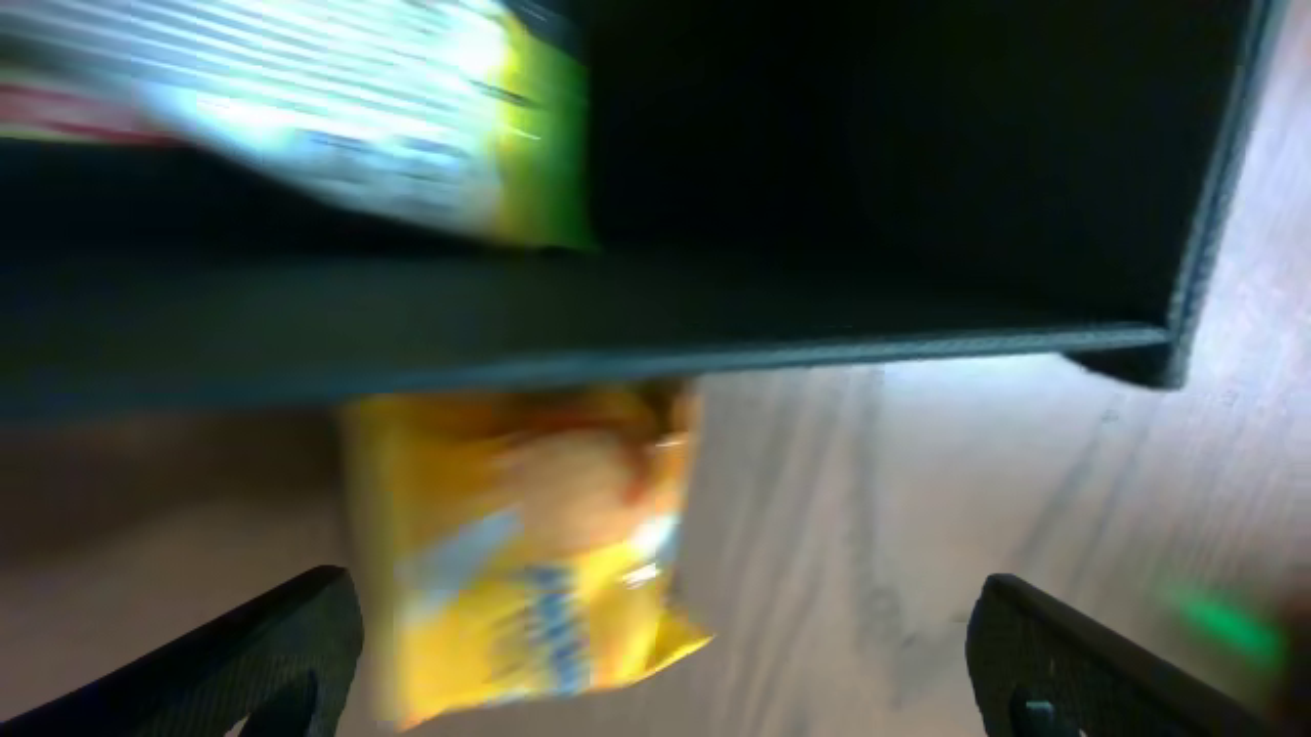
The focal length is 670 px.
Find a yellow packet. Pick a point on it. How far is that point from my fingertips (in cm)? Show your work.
Where the fingertips would meet: pixel (653, 604), depth ≈ 9.5 cm
Yellow packet: pixel (517, 492), depth ≈ 10.4 cm
Ahead = object depth - fingertip depth = 10.4 - 9.5 = 0.9 cm
Right of the fingertips ≈ -2.1 cm
Down from the fingertips ≈ -1.4 cm
Total distance = √(ahead² + right² + down²) = √(0.9² + (-2.1)² + (-1.4)²) = 2.7 cm
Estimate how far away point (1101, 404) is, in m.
0.16
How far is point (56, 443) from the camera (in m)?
0.11
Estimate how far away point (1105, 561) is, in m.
0.18
